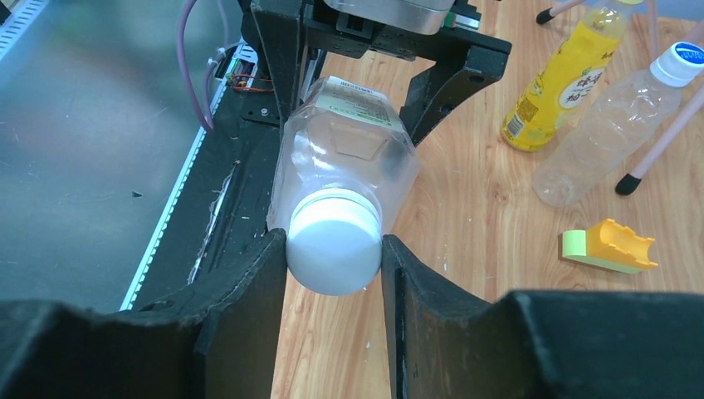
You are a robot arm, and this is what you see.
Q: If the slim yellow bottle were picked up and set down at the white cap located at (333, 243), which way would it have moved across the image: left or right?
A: left
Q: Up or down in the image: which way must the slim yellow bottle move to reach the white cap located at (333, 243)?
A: down
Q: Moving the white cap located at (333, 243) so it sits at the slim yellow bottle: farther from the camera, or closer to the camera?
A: farther
